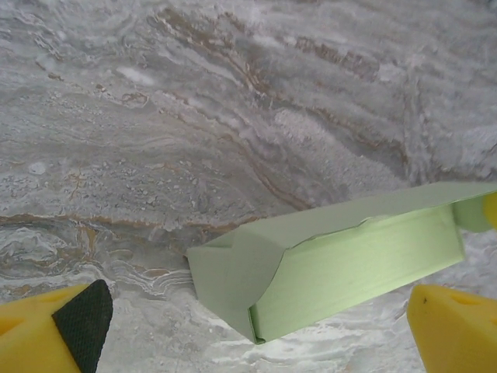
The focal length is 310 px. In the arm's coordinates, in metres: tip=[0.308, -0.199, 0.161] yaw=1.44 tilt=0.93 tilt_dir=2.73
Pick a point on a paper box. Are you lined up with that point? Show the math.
Paper box: at (349, 264)
Spot straight below the gripper: (188, 317)
Gap right in the image ~ 0.066 m
Gap up in the image ~ 0.023 m
Image right, in the arm's axes = (cos(yaw), sin(yaw)) = (cos(1.44), sin(1.44)) = (0.130, 0.991)
Image up, in the arm's axes = (-sin(yaw), cos(yaw)) = (-0.991, 0.130)
Move = gap right * image right + gap up * image up = 0.066 * (0.130, 0.991) + 0.023 * (-0.991, 0.130) = (-0.014, 0.068) m
New position = tip + move = (0.308, -0.199) + (-0.014, 0.068) = (0.294, -0.131) m
Distance to move = sqrt((-0.014)**2 + 0.068**2) = 0.069 m
Lined up (within 0.02 m)? 0.069 >= 0.02, so no
